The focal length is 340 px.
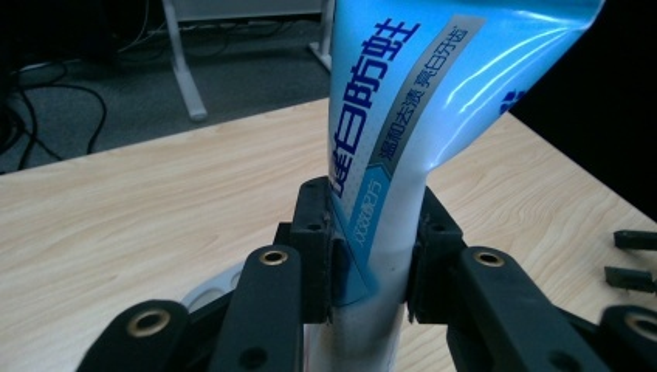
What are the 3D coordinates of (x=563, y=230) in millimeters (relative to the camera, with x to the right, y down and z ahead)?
(301, 56, 429)

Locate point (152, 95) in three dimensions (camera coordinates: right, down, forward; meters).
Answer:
(-0.767, -0.397, 1.456)

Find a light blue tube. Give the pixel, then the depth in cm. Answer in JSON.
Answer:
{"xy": [402, 117], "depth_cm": 6.9}

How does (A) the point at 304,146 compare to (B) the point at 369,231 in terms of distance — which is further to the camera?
(A) the point at 304,146

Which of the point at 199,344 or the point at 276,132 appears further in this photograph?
the point at 276,132

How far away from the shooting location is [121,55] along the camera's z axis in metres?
1.61

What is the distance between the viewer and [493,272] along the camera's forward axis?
6.8 centimetres

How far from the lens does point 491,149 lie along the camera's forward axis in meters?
0.51

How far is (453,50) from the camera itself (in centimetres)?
6.5

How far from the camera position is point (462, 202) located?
435 millimetres

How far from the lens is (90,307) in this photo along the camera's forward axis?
0.970 feet

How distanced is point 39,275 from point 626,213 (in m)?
0.70

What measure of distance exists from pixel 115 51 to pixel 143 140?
15.29 inches

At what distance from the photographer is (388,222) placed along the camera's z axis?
76mm

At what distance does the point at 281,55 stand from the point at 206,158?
154.5 centimetres

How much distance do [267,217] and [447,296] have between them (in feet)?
1.03

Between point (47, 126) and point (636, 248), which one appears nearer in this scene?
point (636, 248)

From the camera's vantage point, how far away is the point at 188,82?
4.908ft
